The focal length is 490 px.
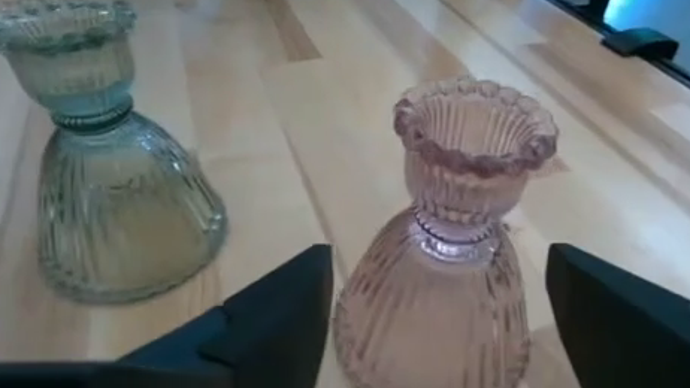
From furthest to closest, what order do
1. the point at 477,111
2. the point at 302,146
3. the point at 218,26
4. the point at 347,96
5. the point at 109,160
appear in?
the point at 218,26 > the point at 347,96 > the point at 302,146 > the point at 109,160 > the point at 477,111

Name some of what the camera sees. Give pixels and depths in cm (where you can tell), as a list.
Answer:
- grey-green holder [106, 149]: 17.3 cm
- pink ribbed glass holder [444, 270]

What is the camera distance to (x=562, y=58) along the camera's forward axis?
34.7 cm

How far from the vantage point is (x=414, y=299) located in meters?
0.138

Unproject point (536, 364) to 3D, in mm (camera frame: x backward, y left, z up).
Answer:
(-165, -68, -61)

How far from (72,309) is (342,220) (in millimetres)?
107

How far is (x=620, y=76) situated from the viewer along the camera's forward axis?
32.8cm

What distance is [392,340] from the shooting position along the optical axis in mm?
146

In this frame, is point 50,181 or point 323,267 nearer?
point 323,267

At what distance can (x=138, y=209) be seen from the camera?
0.182 metres

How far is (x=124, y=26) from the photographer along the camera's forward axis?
154mm

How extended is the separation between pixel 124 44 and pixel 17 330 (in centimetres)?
10.7

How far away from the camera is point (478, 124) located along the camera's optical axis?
117 millimetres

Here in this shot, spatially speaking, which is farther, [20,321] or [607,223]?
[607,223]

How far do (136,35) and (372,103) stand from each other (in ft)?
0.613

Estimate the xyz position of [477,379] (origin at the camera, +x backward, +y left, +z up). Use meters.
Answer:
(-0.144, -0.040, -0.057)

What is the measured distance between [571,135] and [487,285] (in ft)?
0.574

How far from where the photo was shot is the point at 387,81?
0.316 m
